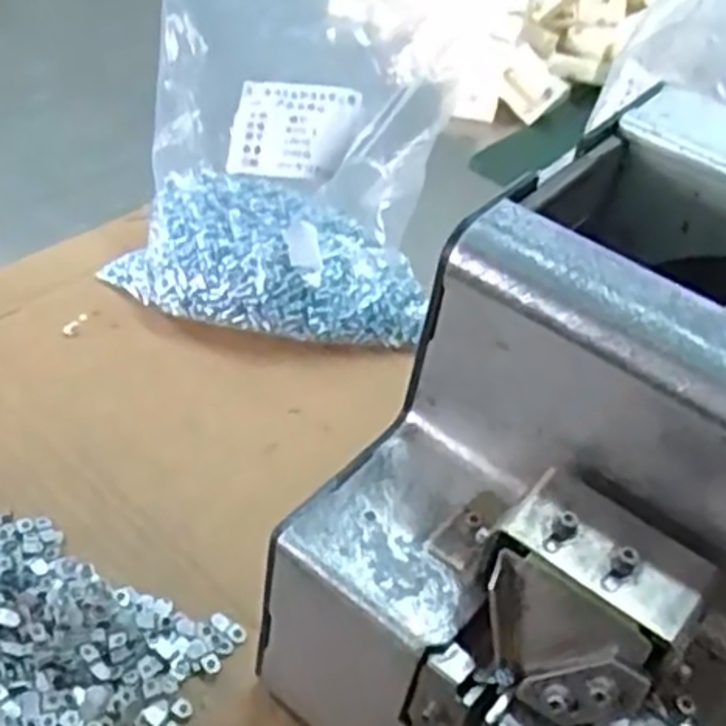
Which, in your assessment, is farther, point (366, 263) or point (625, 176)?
point (366, 263)

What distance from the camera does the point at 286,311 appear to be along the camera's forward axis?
0.382 metres

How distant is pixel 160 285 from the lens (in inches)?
15.23

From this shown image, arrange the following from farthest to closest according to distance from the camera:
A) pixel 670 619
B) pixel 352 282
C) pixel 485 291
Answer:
pixel 352 282, pixel 485 291, pixel 670 619

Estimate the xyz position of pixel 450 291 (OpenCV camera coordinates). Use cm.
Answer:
(2.1, -1.8, 23.3)

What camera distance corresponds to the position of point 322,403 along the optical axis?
37.1 cm

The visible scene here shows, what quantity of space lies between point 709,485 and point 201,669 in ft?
0.525

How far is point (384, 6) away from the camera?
0.644 meters

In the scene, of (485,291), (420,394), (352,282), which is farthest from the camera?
(352,282)

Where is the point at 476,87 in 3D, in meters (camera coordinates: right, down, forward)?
(0.065, -0.159, 0.549)

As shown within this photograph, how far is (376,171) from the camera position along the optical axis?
0.424 m

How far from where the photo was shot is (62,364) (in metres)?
0.370

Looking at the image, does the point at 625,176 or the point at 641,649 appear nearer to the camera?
the point at 641,649

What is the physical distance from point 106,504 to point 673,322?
0.201 m

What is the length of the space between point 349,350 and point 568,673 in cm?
20.4

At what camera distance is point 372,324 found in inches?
15.41

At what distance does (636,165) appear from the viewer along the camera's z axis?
27.7 cm

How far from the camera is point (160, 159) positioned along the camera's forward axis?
15.49 inches

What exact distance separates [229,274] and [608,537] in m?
0.209

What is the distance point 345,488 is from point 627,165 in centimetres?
12.4

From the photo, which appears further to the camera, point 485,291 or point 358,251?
point 358,251

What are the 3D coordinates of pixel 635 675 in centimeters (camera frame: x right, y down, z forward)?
(5.7, 6.6, 20.4)

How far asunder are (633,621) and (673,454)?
1.52 inches
